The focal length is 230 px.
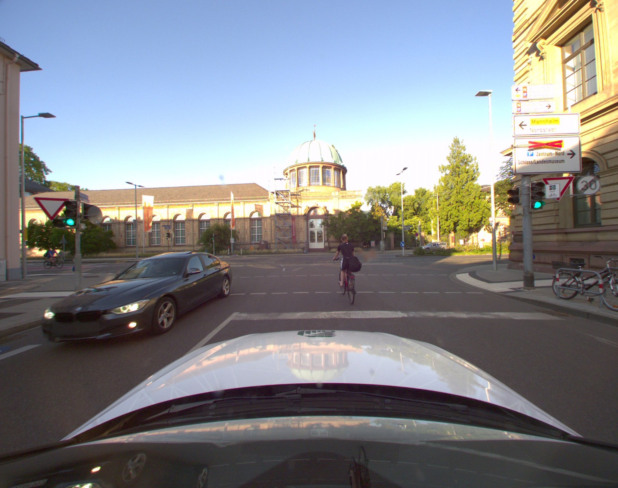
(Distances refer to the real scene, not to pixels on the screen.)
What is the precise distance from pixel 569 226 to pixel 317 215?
110 feet

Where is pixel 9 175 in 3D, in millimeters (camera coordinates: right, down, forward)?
(-15020, -3293, 11426)

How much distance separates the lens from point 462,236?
42447 mm

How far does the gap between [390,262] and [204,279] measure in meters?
14.3

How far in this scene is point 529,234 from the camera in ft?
34.3

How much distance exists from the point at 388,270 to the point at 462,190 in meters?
35.6

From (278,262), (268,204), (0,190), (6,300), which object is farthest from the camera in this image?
(268,204)

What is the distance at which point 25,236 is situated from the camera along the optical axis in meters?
12.3

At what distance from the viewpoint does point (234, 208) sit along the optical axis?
42512mm

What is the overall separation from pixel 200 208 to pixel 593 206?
4680 centimetres

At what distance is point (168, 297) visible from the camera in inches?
175

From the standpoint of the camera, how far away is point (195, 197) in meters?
44.7

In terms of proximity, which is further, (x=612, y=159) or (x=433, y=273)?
(x=433, y=273)

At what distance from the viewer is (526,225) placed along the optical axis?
1061 cm

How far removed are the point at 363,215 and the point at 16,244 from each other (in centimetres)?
3318

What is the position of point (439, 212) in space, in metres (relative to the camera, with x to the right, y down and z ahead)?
(22.38, -5.34, 41.08)

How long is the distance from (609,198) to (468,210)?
3671cm

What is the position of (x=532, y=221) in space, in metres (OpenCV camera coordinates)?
(9.74, -0.92, 10.28)

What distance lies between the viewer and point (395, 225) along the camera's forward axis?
138ft

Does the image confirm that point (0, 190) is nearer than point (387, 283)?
No

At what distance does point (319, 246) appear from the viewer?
135 feet

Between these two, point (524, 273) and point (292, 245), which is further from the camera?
point (292, 245)

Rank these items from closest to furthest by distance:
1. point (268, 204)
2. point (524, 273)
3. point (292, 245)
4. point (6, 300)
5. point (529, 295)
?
1. point (529, 295)
2. point (6, 300)
3. point (524, 273)
4. point (292, 245)
5. point (268, 204)
